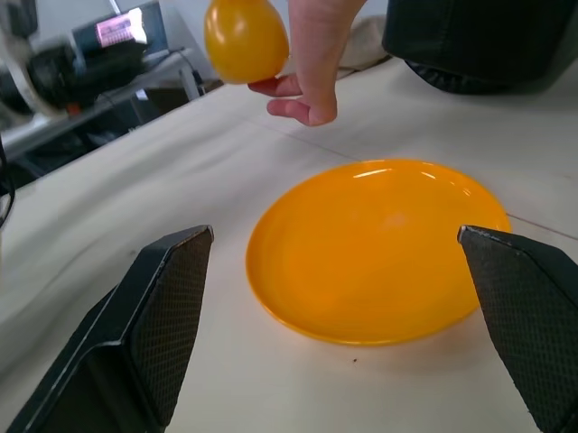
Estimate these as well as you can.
1. Tell me how far into the scene the point at 314,217 sits, measured from the camera.
It's about 325 millimetres away.
2. Which one's further back, the point at 181,155 or the point at 431,347?
My answer is the point at 181,155.
3. What's the camera's distance to the point at 255,153?
About 491 millimetres.
4. Which is the closer of the two, the point at 410,52 or the point at 281,261?
The point at 281,261 is closer to the camera.
5. Using depth, how far is the point at 431,347 from the point at 255,153?
Roughly 352 millimetres in a straight line.
